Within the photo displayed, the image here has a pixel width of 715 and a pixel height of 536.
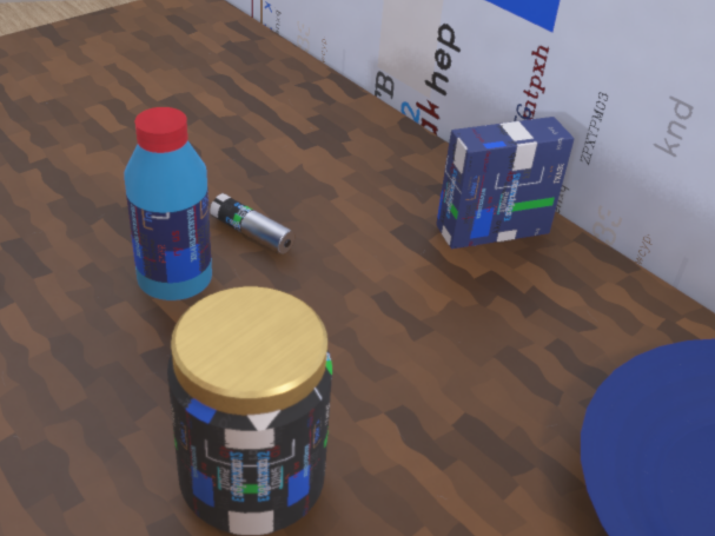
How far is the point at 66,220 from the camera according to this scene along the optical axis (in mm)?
622

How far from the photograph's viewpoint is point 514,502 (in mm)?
468

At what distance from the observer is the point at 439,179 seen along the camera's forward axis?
2.268 ft

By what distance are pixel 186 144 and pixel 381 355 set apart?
17.3 cm

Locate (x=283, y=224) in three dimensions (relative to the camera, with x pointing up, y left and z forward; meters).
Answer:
(0.031, 0.054, 0.635)

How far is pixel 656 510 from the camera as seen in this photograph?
0.464m

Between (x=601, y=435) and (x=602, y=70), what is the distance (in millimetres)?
250

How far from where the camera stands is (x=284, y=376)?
0.380 meters

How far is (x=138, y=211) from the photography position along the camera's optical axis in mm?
525

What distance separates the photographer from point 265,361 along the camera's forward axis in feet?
1.268

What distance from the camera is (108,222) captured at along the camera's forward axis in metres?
0.624

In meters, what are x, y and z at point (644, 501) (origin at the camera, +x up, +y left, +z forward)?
(-0.120, -0.147, 0.465)

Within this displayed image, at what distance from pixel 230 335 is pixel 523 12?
0.357 m

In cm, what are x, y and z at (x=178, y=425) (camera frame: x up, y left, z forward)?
(-7.3, 8.3, 40.5)

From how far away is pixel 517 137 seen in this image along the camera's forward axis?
1.936 ft

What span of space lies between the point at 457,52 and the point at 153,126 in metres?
0.286
